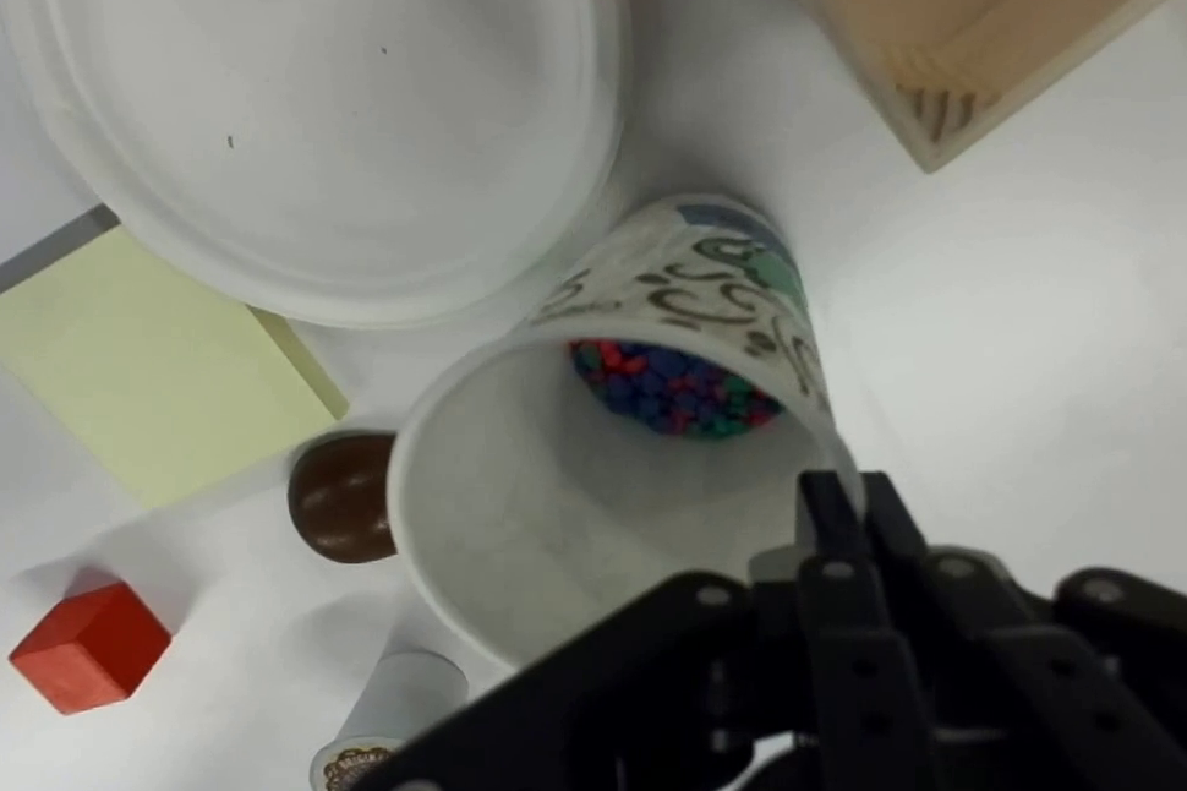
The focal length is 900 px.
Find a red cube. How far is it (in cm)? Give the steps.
Position in the image: (89, 648)
Endpoints: (54, 608), (135, 690)
Size in the image = sqrt((135 - 54)^2 + (690 - 608)^2) = 115 px
True size ≈ 4.0 cm
Distance = focal length * true size / size in the image = 900 * 4.0 / 115 = 31.3 cm
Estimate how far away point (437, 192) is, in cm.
23.6
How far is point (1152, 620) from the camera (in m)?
0.11
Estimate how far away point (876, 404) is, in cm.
27.4
